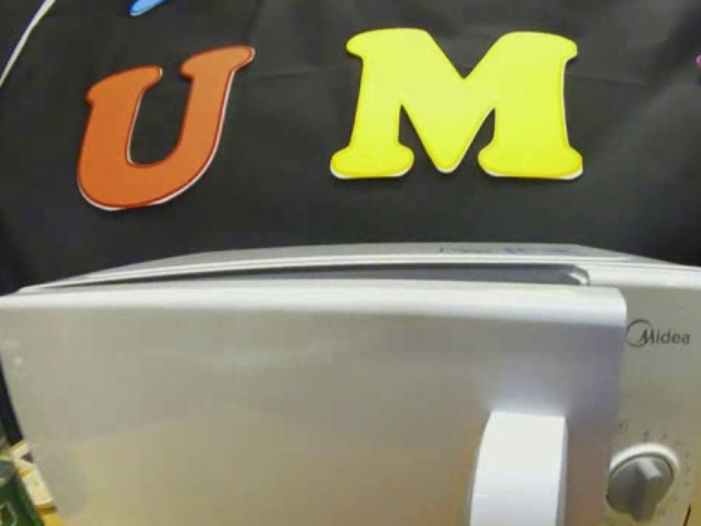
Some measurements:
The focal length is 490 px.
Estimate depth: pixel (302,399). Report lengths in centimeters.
About 14.2 cm

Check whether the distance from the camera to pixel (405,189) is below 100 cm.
Yes

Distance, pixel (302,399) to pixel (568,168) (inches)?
About 24.3 in

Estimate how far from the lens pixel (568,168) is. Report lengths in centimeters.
About 62.8 cm

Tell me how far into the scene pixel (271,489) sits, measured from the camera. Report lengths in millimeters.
About 152 mm

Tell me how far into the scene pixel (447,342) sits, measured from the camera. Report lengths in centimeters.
About 12.3 cm

